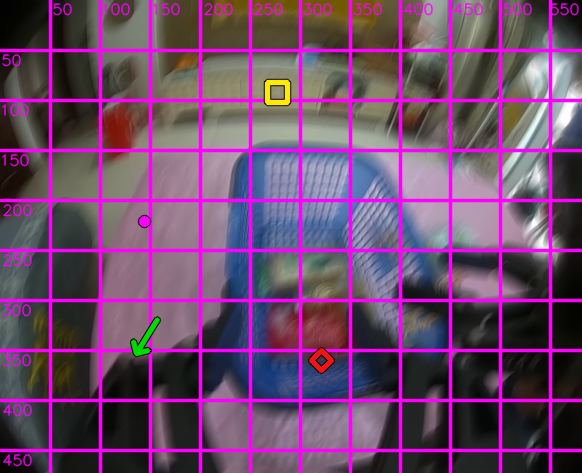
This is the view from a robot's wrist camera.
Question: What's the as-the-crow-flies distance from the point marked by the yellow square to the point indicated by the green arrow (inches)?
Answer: 61.7

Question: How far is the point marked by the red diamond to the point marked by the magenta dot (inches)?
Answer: 13.7

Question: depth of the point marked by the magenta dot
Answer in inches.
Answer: 12.5

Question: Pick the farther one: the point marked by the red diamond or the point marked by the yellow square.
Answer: point marked by the yellow square

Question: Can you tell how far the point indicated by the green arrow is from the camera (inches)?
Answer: 8.1

